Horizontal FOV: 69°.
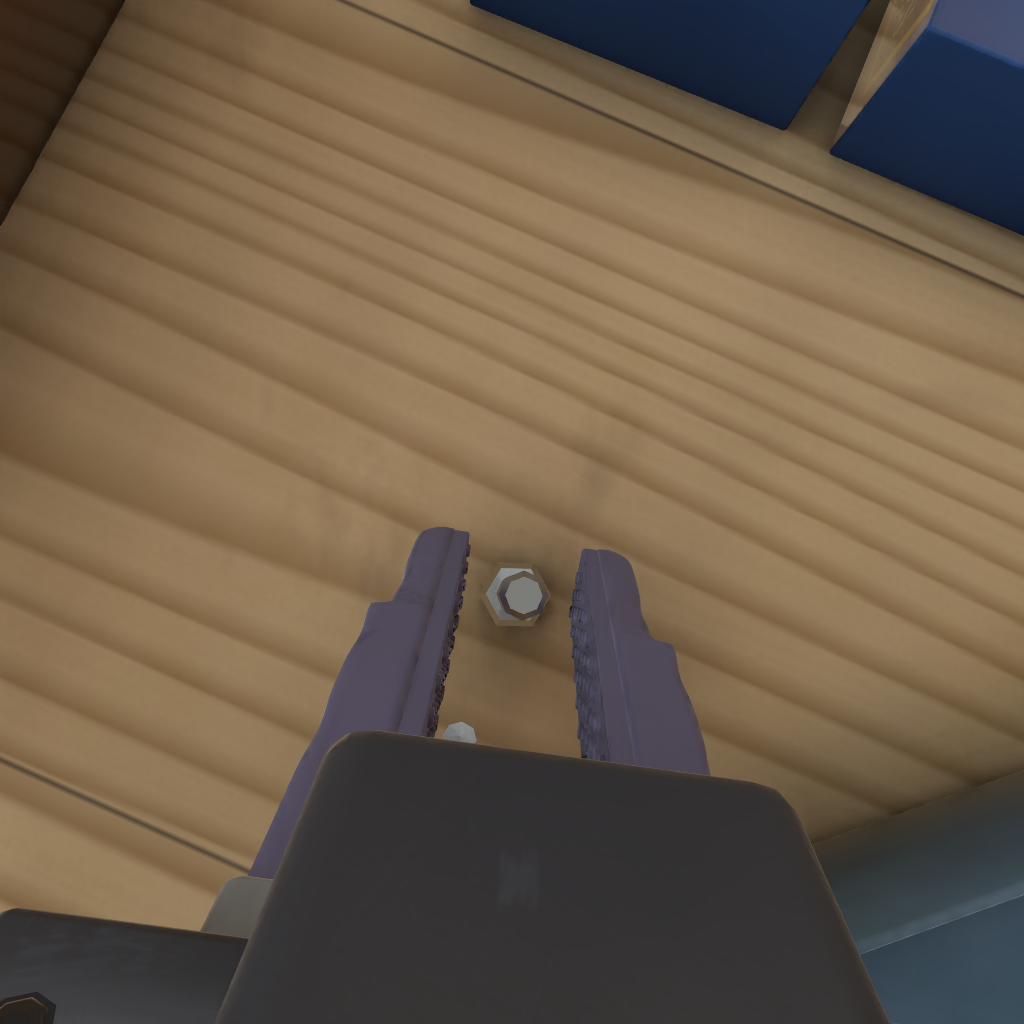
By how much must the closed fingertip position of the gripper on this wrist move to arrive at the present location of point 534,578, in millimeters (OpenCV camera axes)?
(3, 0, -17)

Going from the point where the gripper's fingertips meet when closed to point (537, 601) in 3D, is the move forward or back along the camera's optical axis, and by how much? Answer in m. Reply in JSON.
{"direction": "back", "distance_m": 0.018}

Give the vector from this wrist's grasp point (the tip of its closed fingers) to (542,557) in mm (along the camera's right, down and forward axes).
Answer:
(6, -1, 35)

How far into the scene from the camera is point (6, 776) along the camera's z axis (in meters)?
0.192

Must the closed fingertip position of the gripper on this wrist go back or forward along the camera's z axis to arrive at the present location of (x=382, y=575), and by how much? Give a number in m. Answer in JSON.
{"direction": "forward", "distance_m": 0.033}

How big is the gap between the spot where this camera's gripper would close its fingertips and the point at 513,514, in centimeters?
3.8

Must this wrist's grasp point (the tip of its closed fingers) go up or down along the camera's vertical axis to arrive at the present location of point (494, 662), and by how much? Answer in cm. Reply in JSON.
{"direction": "down", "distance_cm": 2.7}

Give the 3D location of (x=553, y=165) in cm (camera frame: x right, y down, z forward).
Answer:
(1.2, -10.0, 21.5)

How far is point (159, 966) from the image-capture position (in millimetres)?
54

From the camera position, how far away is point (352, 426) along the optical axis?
205 millimetres

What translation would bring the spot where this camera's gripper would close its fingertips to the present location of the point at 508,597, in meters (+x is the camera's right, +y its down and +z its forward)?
(-0.003, 0.004, -0.019)

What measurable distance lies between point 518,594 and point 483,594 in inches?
1.82

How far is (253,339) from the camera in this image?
20.6 centimetres

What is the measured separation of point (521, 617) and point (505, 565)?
0.153 feet

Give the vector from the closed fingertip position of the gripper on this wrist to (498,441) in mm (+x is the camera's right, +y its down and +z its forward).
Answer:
(-6, -33, 38)

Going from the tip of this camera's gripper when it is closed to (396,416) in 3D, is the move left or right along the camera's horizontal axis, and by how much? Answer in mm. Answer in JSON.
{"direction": "left", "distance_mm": 34}

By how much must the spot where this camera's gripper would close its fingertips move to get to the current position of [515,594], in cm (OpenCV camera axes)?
(-0.1, 0.3, -1.8)

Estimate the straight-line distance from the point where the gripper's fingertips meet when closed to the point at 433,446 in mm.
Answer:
54

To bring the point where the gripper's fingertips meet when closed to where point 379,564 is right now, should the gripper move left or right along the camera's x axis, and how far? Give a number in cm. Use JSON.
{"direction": "left", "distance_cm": 3.8}
